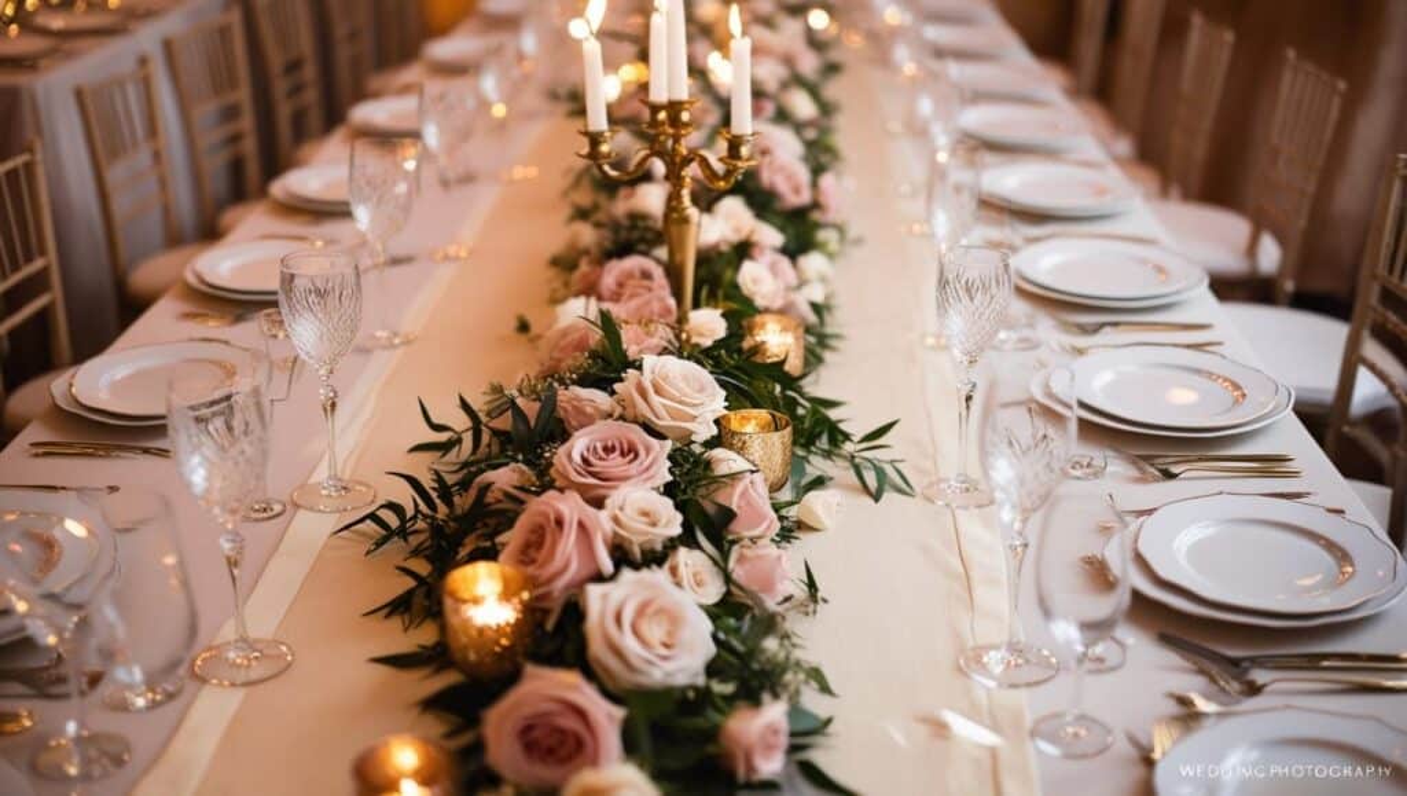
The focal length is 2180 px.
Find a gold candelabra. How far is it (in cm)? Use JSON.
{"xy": [679, 176], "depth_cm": 237.0}
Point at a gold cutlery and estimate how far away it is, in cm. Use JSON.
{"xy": [1128, 326], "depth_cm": 261.5}
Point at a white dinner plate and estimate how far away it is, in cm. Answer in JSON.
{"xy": [1117, 422], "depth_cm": 228.6}
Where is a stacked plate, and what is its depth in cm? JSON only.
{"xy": [1167, 393], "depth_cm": 238.0}
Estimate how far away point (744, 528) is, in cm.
195.5
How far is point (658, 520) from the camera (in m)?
1.861
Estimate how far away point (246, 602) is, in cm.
200.8
